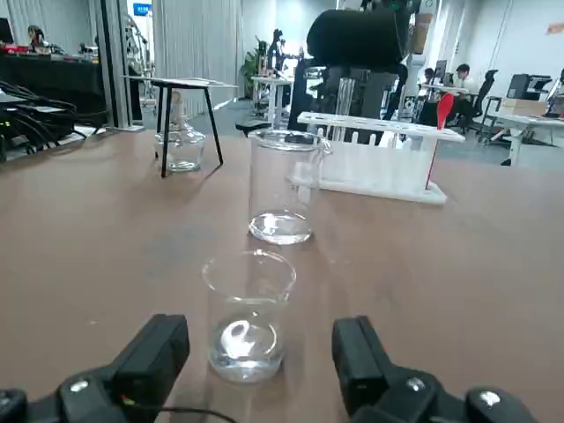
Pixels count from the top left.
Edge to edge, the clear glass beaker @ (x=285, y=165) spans 6.6 cm.
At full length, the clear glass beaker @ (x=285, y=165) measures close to 11.6 cm.
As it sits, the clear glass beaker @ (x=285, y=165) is 9.8 cm tall.
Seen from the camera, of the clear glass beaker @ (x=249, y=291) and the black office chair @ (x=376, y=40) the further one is the black office chair.
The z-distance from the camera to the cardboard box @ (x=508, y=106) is 231.4 cm.
